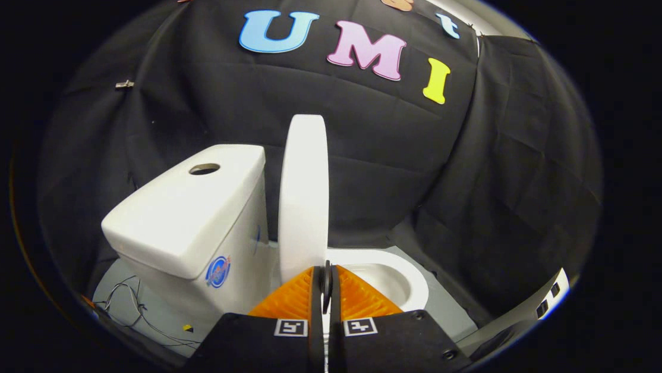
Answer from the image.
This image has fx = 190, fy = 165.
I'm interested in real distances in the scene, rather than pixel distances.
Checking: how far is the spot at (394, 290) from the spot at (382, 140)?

71.9 cm

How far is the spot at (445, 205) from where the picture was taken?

103.7 cm

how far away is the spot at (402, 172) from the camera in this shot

98.9 cm

